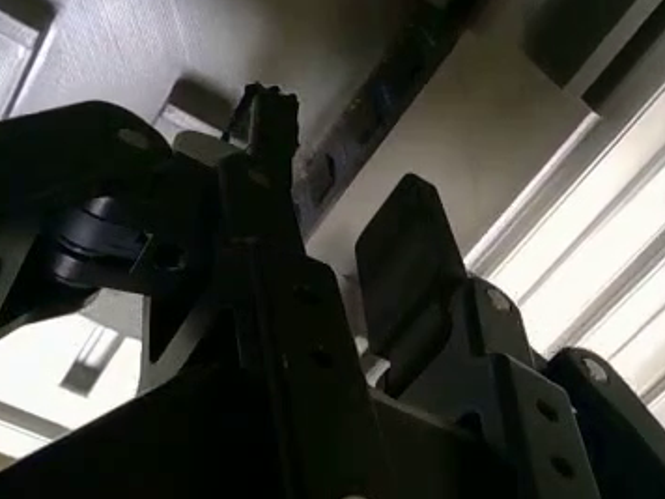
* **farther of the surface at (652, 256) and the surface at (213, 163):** The surface at (652, 256).
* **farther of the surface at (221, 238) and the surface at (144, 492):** The surface at (221, 238).
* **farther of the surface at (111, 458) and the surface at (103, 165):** The surface at (103, 165).
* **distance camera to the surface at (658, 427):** 10.4 cm.
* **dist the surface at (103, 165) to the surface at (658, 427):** 8.3 cm.
